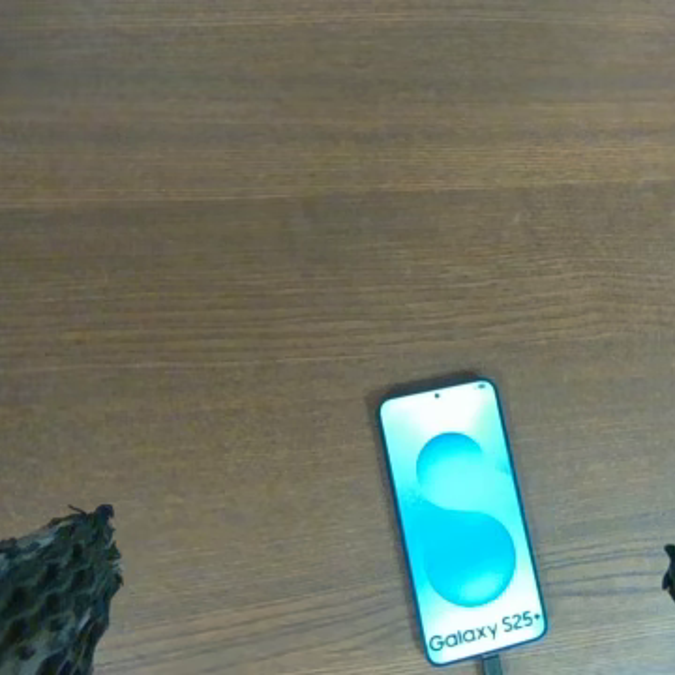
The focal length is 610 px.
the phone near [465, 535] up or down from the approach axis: Down.
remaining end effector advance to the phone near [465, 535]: 20.3 cm.
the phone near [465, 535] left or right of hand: Right.
